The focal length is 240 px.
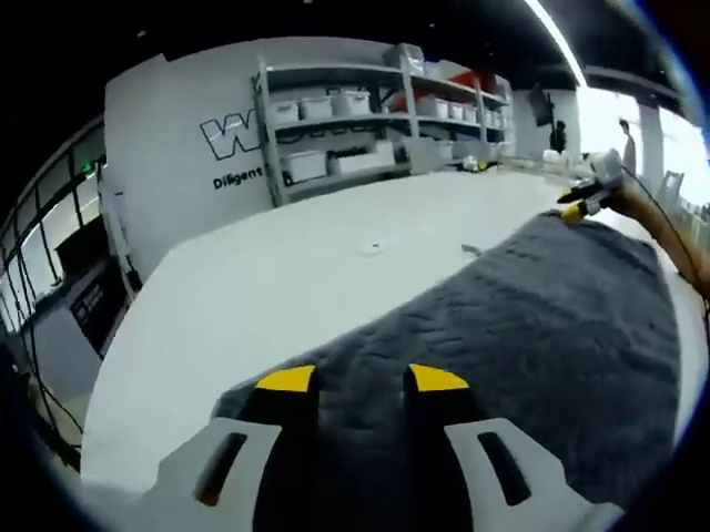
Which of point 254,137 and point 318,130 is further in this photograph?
point 318,130

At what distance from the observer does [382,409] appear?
128mm

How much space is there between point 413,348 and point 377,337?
3.2 cm

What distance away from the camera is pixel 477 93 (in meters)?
2.509

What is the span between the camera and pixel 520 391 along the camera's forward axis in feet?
0.371

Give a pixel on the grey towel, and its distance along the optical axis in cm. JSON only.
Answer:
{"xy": [534, 334], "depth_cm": 15.3}

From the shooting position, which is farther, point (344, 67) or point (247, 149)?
point (247, 149)

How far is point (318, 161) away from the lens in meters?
2.111

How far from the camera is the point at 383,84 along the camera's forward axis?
8.004 ft

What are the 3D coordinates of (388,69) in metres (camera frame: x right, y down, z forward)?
(0.303, -2.056, 1.831)

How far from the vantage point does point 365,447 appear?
0.105 meters

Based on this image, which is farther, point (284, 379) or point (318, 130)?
point (318, 130)

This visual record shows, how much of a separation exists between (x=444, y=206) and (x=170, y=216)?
8.024ft

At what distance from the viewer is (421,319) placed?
0.201 meters

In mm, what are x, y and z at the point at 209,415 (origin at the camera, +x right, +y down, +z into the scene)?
(-119, 118, 129)

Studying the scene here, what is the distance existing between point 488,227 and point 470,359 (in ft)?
1.006

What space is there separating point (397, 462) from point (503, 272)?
0.773ft

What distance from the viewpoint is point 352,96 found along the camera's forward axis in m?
1.802

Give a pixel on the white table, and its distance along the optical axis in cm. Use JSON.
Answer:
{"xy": [277, 288], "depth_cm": 29.6}

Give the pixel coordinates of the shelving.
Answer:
(366,123)
